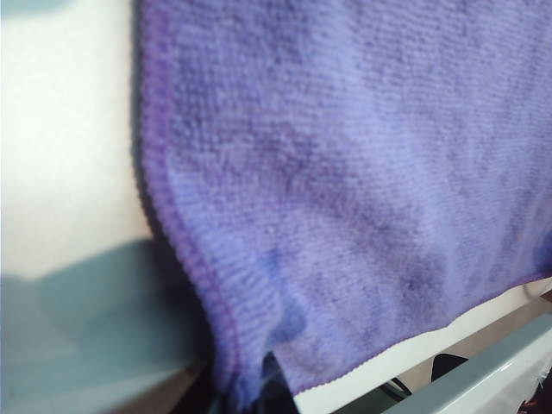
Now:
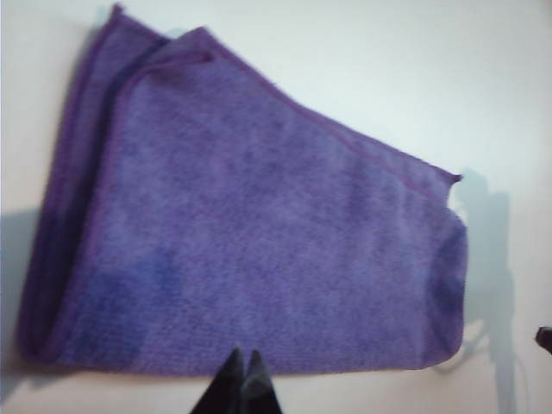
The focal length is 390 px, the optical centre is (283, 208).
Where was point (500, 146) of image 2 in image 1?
out of view
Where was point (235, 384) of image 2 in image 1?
on the gripper
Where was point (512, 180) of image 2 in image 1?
out of view
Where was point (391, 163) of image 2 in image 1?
out of view
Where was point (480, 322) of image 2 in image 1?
out of view
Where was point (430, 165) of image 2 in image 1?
out of view
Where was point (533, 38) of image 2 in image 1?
out of view
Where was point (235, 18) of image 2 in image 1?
out of view
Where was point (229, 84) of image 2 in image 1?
out of view
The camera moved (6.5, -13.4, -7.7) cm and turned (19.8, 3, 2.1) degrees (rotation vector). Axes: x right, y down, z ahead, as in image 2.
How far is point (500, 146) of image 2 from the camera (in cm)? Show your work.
Same point in image 1: out of view, so can't triangulate
Estimated depth ≈ 41.5 cm
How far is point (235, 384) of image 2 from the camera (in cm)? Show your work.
Same point in image 1: it moves with the camera, so can't triangulate
Estimated depth ≈ 8.3 cm
